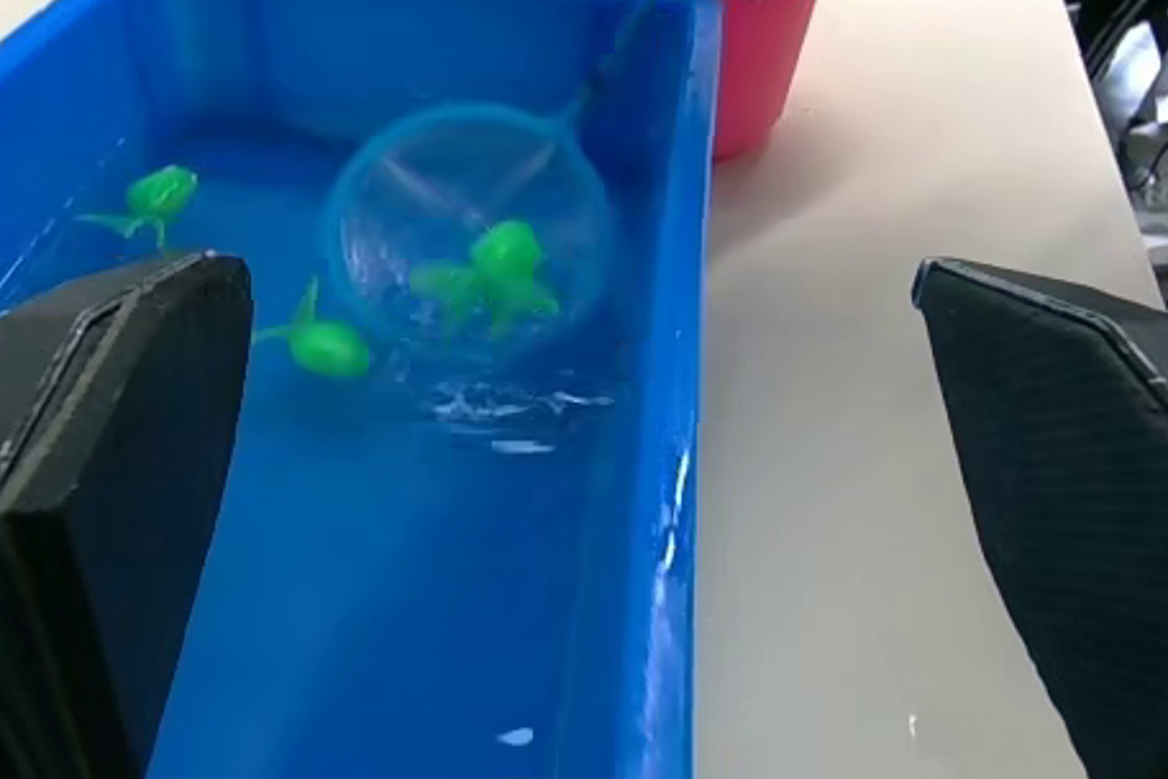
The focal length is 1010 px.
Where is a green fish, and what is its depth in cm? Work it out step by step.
Pixel: (160, 198)
Edges: (124, 237), (148, 175)
Apparent size = √((148 - 124)² + (237 - 175)²) = 66 px
Real size ≈ 2.1 cm
Distance from the camera = focal length · real size / apparent size = 1010 · 2.1 / 66 = 32.1 cm
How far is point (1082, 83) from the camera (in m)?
0.442
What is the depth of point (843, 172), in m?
0.375
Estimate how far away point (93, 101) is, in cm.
29.3
